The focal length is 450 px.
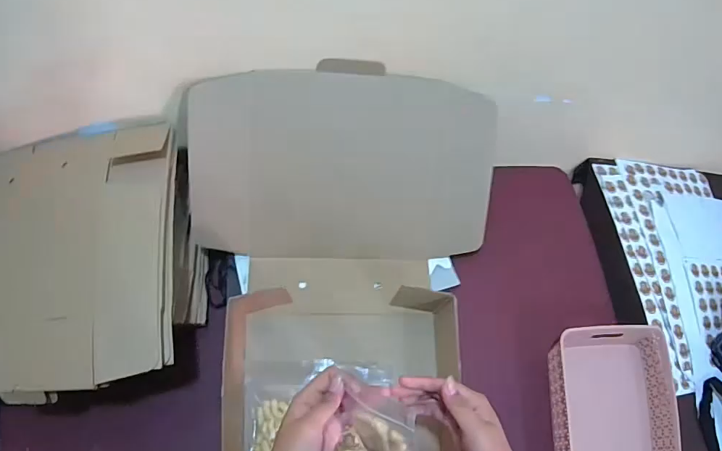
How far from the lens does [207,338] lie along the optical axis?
27.10 inches

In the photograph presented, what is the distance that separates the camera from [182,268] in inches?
26.62

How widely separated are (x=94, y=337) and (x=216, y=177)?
1.057 feet

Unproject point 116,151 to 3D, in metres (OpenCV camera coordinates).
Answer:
(-0.373, -0.126, 0.606)

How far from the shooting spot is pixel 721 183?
90.9cm

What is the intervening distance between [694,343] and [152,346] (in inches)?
36.86

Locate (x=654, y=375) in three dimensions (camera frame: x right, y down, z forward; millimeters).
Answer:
(534, 251, 642)

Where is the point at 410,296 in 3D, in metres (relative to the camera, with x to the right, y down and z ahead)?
(0.075, 0.106, 0.656)

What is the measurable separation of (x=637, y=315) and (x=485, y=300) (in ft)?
1.025

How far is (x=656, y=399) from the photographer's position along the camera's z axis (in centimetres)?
62.2

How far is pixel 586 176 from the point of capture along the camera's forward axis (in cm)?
90.1

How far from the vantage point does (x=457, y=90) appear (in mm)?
689

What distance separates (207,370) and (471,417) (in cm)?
45.3

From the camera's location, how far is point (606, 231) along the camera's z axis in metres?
0.833

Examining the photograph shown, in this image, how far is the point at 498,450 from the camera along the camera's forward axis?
0.373m

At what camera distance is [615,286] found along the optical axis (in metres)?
0.801
